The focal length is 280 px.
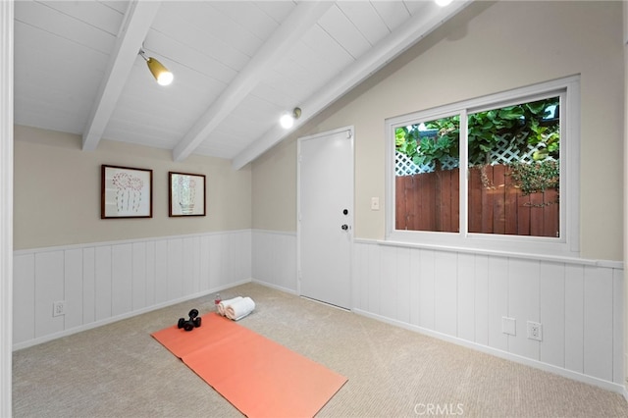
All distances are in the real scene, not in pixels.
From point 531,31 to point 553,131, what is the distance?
0.74m

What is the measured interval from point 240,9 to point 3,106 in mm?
1518

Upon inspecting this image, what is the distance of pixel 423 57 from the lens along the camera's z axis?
2506mm

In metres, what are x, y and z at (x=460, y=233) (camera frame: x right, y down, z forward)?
(1.26, 0.21, 2.40)

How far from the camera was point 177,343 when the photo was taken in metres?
2.30

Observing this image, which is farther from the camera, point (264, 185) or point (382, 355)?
point (264, 185)

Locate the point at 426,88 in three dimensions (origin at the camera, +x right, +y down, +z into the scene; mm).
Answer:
(1007, -1077, 2506)

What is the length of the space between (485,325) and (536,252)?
2.23ft

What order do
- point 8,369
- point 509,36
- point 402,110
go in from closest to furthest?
point 8,369
point 509,36
point 402,110

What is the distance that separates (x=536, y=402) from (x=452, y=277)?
3.04ft

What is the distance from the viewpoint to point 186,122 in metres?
2.87

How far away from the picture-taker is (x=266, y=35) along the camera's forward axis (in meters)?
2.14

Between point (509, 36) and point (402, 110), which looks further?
point (402, 110)

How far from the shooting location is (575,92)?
191 cm

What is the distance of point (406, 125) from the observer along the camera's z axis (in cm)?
268

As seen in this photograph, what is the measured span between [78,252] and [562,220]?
3945mm

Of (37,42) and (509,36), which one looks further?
(509,36)

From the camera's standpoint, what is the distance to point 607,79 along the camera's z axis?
1774mm

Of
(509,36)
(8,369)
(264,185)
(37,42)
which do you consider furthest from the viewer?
(264,185)

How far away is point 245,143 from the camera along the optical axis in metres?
3.56

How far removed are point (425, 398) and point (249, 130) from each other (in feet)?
9.78

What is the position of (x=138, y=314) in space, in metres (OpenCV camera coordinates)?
(-1.82, 1.10, 2.90)

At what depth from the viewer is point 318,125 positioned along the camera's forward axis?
328 cm
